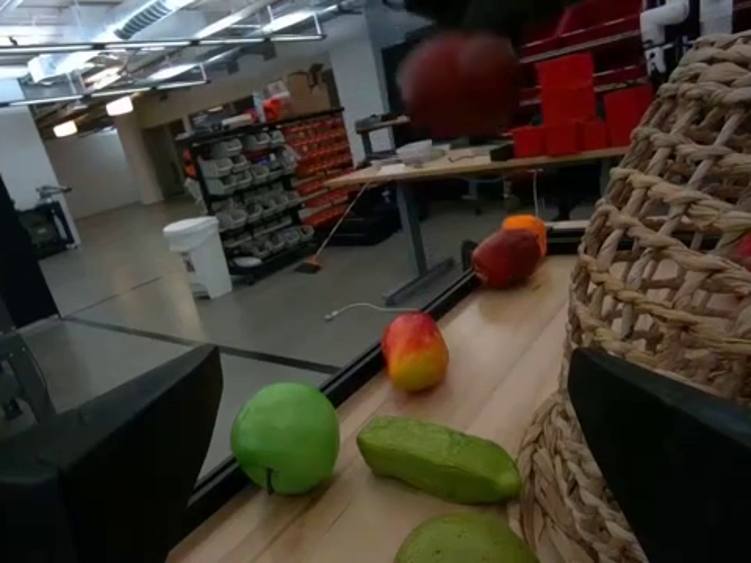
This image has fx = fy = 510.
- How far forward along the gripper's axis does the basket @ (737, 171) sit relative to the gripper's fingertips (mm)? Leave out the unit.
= 90
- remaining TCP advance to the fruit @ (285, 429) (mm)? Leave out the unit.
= 210
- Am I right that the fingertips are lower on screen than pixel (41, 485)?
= no
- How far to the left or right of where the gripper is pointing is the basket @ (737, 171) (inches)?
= 5.0 to the right
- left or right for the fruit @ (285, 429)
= left
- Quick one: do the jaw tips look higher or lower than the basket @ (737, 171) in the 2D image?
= lower
